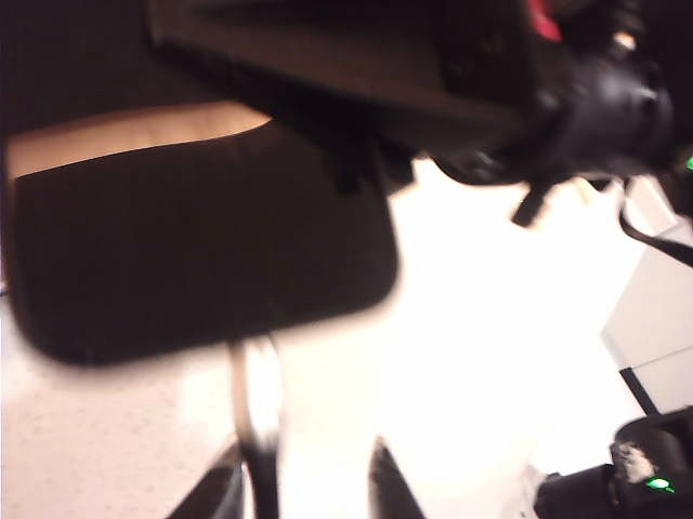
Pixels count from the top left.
From the lens, the surface at (x=473, y=62) is about 11.9 centimetres away.
In camera coordinates, the surface at (x=179, y=152) has a depth of 10.1 centimetres.
The camera is separated from the surface at (x=87, y=245) by 8.8 centimetres.
The estimated depth of the surface at (x=328, y=120) from the camera is 11.8 centimetres.
Out of the surface at (x=145, y=490) and the surface at (x=428, y=226), the one further from the camera is the surface at (x=428, y=226).
Seen from the camera, the surface at (x=589, y=264) lies at a depth of 68.9 centimetres.
